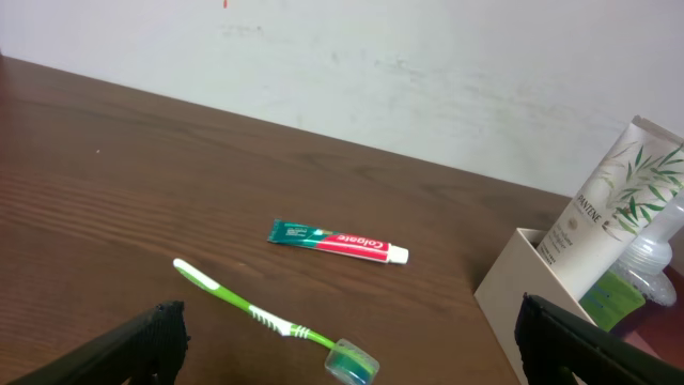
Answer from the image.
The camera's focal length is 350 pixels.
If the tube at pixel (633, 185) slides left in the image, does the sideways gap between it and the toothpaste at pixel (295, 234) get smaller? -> yes
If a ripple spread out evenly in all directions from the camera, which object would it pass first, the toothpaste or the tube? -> the tube
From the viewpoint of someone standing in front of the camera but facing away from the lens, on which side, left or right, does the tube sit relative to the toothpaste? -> right
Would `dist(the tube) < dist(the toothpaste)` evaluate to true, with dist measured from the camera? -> yes
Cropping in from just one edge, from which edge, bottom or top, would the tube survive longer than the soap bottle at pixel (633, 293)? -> bottom
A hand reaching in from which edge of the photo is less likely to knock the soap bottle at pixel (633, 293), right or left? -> left
